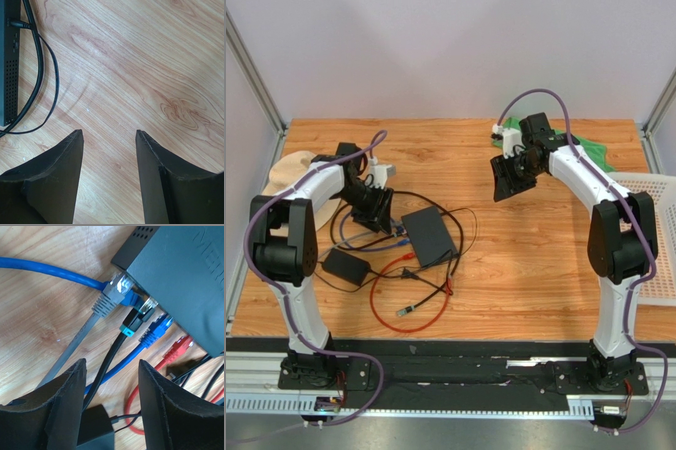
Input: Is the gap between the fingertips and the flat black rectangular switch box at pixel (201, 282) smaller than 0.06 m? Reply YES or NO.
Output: NO
